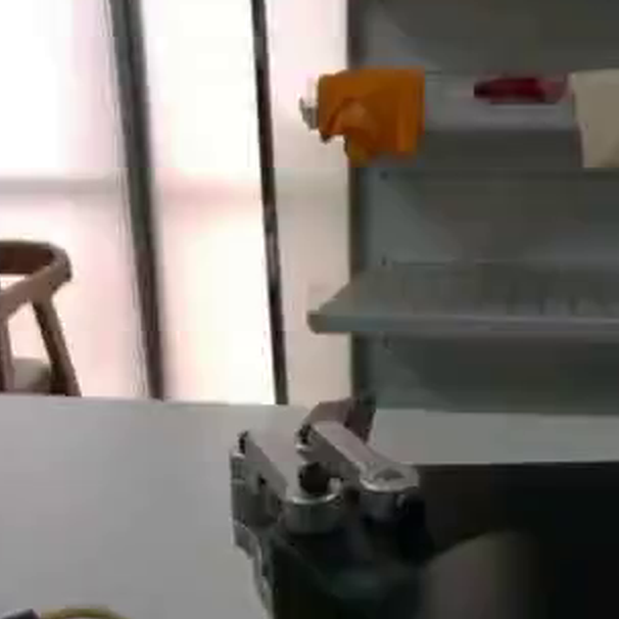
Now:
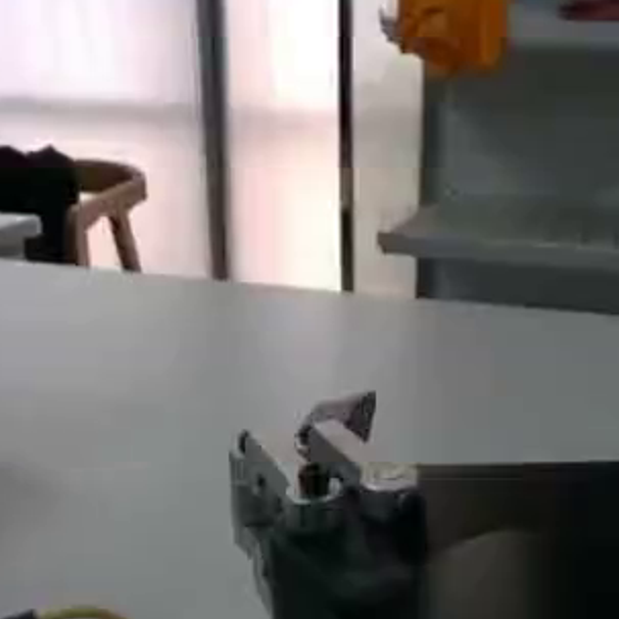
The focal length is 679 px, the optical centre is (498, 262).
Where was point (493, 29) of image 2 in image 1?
[410, 117]
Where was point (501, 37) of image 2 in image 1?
[418, 124]
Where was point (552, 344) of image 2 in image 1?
[463, 450]
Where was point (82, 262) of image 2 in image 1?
[4, 354]
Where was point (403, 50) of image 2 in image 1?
[324, 136]
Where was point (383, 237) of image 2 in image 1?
[313, 317]
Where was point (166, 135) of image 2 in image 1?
[90, 211]
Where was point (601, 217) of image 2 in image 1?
[526, 281]
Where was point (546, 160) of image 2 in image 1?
[471, 226]
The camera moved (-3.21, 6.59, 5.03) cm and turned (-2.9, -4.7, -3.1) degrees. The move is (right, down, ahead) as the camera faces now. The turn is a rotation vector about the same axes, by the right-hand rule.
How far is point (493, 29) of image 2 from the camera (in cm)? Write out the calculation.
In image 1: (410, 117)
Lens distortion: small
Corrected for the turn = (410, 117) rotated by (2.9, 4.7, 3.1) degrees = (474, 79)
Disparity in y = 79 - 29 = 50 px
Pixels from centre = 79 - 262 = -183 px
Depth = (focal length * move down - pixels from centre * move ahead) / disparity = (679 * 6.59 - (-183) * 5.03) / 50 = (4474.61 - (-920.49)) / 50 = 5395.1 / 50 = 107.9 cm
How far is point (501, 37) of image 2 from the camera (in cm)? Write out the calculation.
In image 1: (418, 124)
Lens distortion: small
Corrected for the turn = (418, 124) rotated by (2.9, 4.7, 3.1) degrees = (482, 86)
Disparity in y = 86 - 37 = 49 px
Pixels from centre = 86 - 262 = -176 px
Depth = (focal length * move down - pixels from centre * move ahead) / disparity = (679 * 6.59 - (-176) * 5.03) / 49 = (4474.61 - (-885.28)) / 49 = 5359.89 / 49 = 109.4 cm
